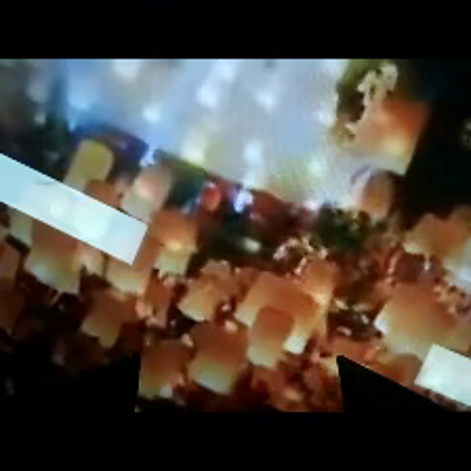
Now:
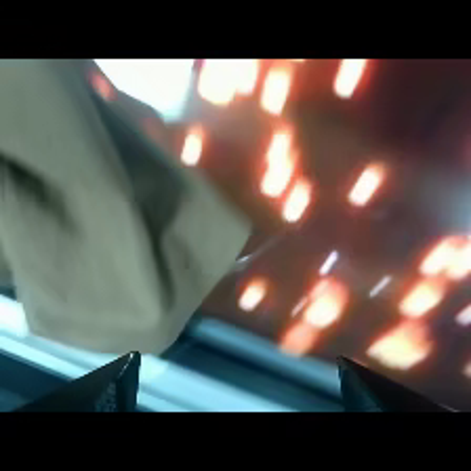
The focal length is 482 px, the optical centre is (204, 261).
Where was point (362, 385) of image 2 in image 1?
on the gripper
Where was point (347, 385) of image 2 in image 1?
on the gripper
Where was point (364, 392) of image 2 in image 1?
on the gripper
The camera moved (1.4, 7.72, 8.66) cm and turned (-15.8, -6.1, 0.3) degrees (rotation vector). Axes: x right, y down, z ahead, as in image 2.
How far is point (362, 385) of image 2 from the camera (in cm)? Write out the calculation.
Same point in image 1: it moves with the camera, so can't triangulate
Depth: about 16.2 cm
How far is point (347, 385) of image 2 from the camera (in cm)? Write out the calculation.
Same point in image 1: it moves with the camera, so can't triangulate
Depth: about 17.8 cm
